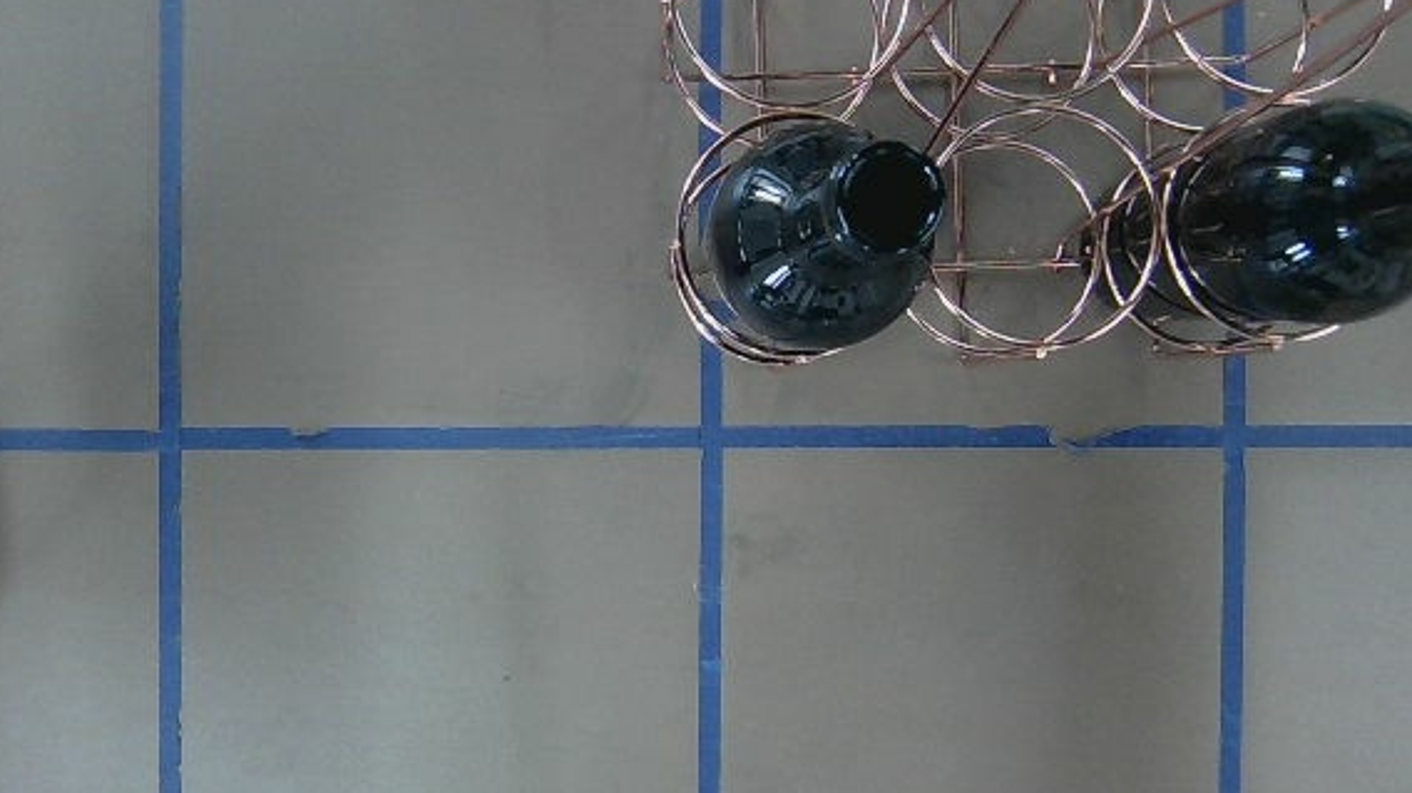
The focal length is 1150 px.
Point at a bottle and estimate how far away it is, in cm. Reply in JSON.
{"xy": [826, 210], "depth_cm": 27.2}
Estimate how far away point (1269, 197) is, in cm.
35.9
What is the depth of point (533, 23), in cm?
51.2
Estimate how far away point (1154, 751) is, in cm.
51.9
